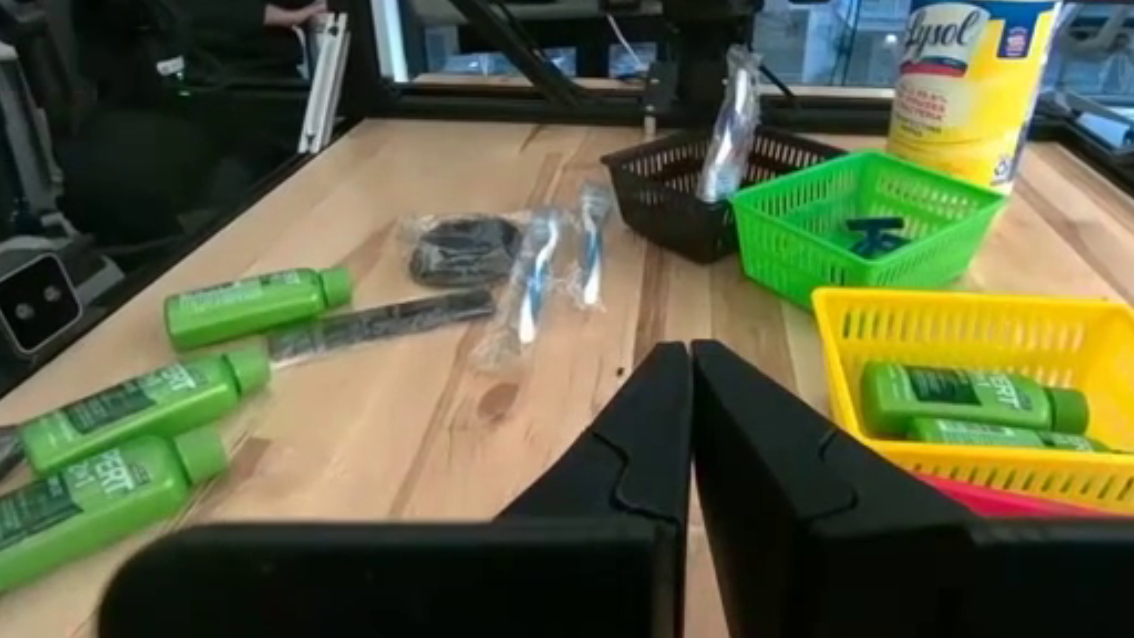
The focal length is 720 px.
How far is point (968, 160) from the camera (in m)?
0.568
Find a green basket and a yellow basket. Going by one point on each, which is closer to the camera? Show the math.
Green basket: pixel (789, 242), depth ≈ 42.8 cm
Yellow basket: pixel (1081, 344), depth ≈ 35.1 cm
Comparison: 35.1 < 42.8
Answer: yellow basket
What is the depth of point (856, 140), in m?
0.737
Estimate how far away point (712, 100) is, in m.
0.720
